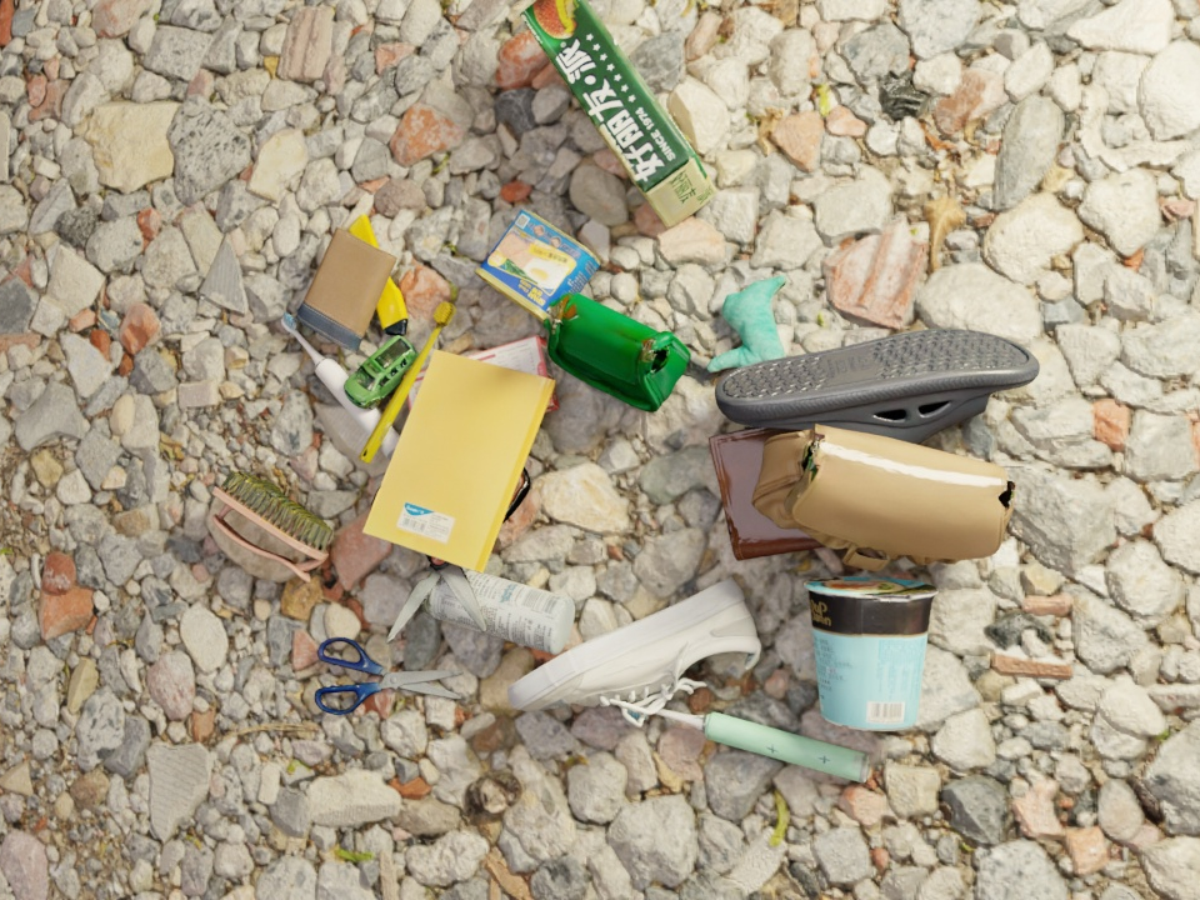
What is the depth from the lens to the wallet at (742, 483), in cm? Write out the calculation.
Edge pixels: (749, 429), (778, 554)
True span across the line of sight ~ 12.0 cm
Span in pixels = sqrt((778 - 749)**2 + (554 - 429)**2) = 128 px
Focal length ~ 1150 px
Depth = focal length * true span / span in pixels = 1150 * 12.0 / 128 = 107.8 cm
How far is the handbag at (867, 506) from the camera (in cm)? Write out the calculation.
Edge pixels: (759, 478), (1008, 529)
True span across the line of sight ~ 21.4 cm
Span in pixels = sqrt((1008 - 759)**2 + (529 - 478)**2) = 254 px
Depth = focal length * true span / span in pixels = 1150 * 21.4 / 254 = 96.9 cm
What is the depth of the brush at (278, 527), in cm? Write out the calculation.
Edge pixels: (212, 490), (317, 567)
True span across the line of sight ~ 14.2 cm
Span in pixels = sqrt((317 - 212)**2 + (567 - 490)**2) = 130 px
Depth = focal length * true span / span in pixels = 1150 * 14.2 / 130 = 125.6 cm
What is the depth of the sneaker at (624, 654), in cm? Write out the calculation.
Edge pixels: (517, 710), (748, 606)
True span across the line of sight ~ 23.8 cm
Span in pixels = sqrt((748 - 517)**2 + (710 - 606)**2) = 253 px
Depth = focal length * true span / span in pixels = 1150 * 23.8 / 253 = 108.2 cm
